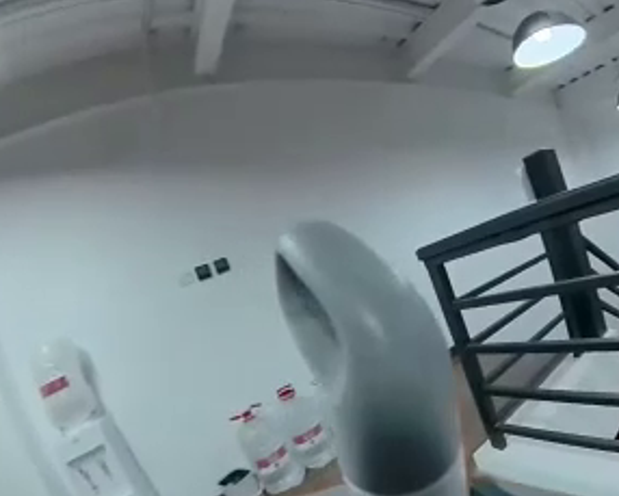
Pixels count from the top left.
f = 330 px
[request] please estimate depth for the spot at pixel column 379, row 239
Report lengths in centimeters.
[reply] approx. 261 cm
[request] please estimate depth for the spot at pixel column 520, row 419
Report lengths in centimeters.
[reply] approx. 109 cm
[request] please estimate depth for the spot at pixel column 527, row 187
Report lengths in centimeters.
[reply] approx. 167 cm
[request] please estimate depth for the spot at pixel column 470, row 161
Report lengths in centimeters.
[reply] approx. 317 cm
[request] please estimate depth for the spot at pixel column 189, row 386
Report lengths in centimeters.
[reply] approx. 196 cm
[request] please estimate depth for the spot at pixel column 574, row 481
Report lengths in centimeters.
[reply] approx. 63 cm
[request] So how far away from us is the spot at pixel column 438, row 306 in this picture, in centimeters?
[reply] approx. 264 cm
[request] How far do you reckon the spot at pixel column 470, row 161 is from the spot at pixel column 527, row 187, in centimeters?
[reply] approx. 164 cm
